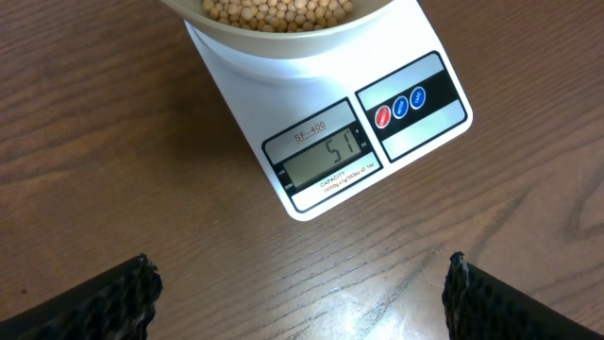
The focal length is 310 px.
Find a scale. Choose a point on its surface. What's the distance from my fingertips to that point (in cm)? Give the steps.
Where the fingertips would meet: at (301, 279), depth ≈ 9.5 cm
Scale: at (344, 111), depth ≈ 21.3 cm
Forward = object depth − fingertip depth = 21.3 − 9.5 = 11.8 cm
Right of the fingertips ≈ 2.9 cm
Down from the fingertips ≈ -7.4 cm
Total distance = √(forward² + right² + down²) = √(11.8² + 2.9² + (-7.4)²) = 14.2 cm
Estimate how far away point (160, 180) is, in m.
0.21
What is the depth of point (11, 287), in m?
0.21
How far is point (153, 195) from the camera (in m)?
0.21
